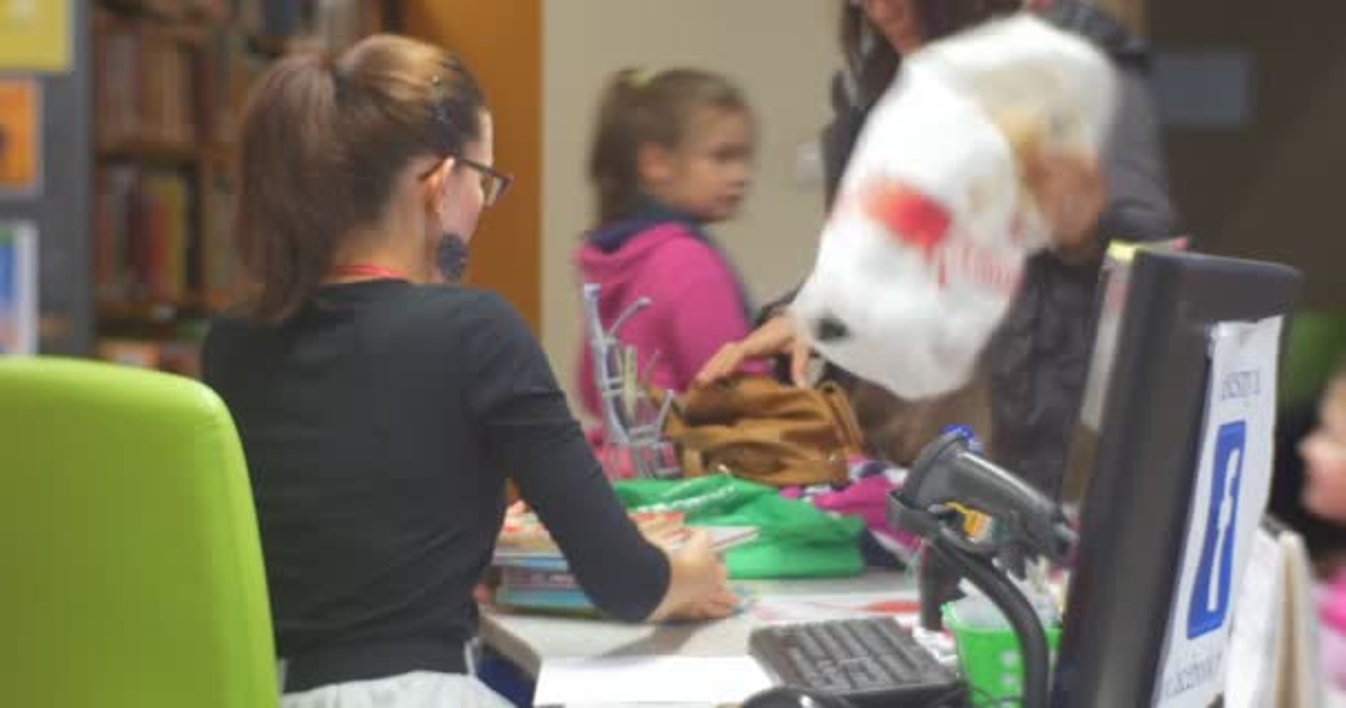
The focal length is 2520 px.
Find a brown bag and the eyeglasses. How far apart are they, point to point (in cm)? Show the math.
Brown bag: pixel (767, 432), depth ≈ 290.6 cm
Eyeglasses: pixel (488, 178), depth ≈ 265.9 cm
Offset in the image plane ≈ 41.1 cm
Depth offset = 290.6 − 265.9 = 24.7 cm
Total distance = √(offset in the image plane² + depth offset²) = √(41.1² + 24.7²) = 48.0 cm
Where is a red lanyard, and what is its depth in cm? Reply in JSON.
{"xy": [368, 271], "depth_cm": 252.9}
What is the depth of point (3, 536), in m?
2.158
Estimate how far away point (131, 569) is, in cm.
210.6
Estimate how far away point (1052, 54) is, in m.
2.468
